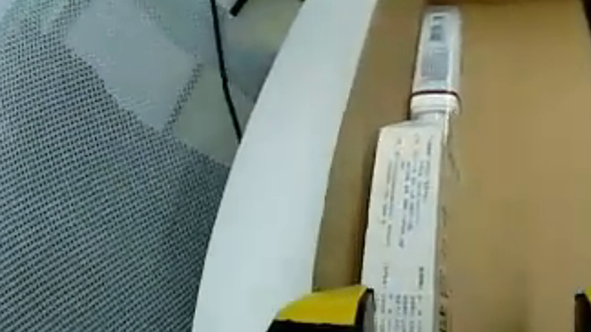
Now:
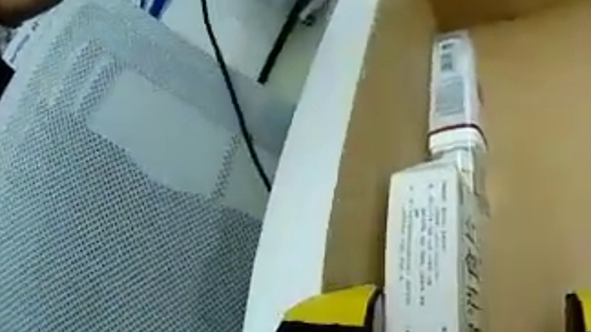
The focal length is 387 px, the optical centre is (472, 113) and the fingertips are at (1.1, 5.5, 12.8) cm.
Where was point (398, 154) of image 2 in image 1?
[385, 109]
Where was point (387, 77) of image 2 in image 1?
[385, 37]
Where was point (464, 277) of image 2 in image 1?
[439, 226]
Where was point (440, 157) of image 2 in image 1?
[421, 117]
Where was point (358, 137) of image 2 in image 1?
[360, 89]
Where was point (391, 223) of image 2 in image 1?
[377, 172]
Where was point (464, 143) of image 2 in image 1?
[442, 107]
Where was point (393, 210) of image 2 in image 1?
[380, 160]
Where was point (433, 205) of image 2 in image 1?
[418, 159]
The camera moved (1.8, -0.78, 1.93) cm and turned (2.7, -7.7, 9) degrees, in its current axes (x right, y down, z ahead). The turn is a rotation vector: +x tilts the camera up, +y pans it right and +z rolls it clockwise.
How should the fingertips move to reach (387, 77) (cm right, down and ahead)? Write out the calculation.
In image 1: (385, 37)
Lens distortion: small
Corrected for the turn = (385, 37) rotated by (-2.7, 7.7, -9) degrees = (430, 67)
Shift in x = 430 − 387 = 43 px
Pixels from centre = 430 − 472 = -42 px
Depth = (focal length × move right − pixels from centre × move ahead) ÷ shift = (387 × 1.8 − (-42) × 1.93) ÷ 43 = (696.6 − (-81.06)) ÷ 43 = 777.66 ÷ 43 = 18.1 cm
Right of the camera = (x − centre x) × depth ÷ focal length = (387 − 472) × 18.1 ÷ 387 = -4.0 cm
Down from the camera = (y − centre y) × depth ÷ focal length = (77 − 113) × 18.1 ÷ 387 = -1.7 cm
From the fingertips = (right, down, depth) − fingertips = (-4.0, -1.7, 18.1) − (1.1, 5.5, 12.8) = (-5.1, -7.2, 5.3) cm
Is that point where the fingertips would close? no
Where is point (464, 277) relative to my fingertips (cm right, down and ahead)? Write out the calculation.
In image 1: (439, 226)
Lens distortion: small
Corrected for the turn = (439, 226) rotated by (-2.7, 7.7, -9) degrees = (511, 246)
Shift in x = 511 − 464 = 47 px
Pixels from centre = 511 − 472 = 39 px
Depth = (focal length × move right − pixels from centre × move ahead) ÷ shift = (387 × 1.8 − 39 × 1.93) ÷ 47 = (696.6 − 75.27) ÷ 47 = 621.33 ÷ 47 = 13.2 cm
Right of the camera ≈ -0.3 cm
Down from the camera ≈ 6.0 cm
From the fingertips = (right, down, depth) − fingertips = (-0.3, 6.0, 13.2) − (1.1, 5.5, 12.8) = (-1.4, 0.5, 0.4) cm
Is that point where the fingertips would close? yes
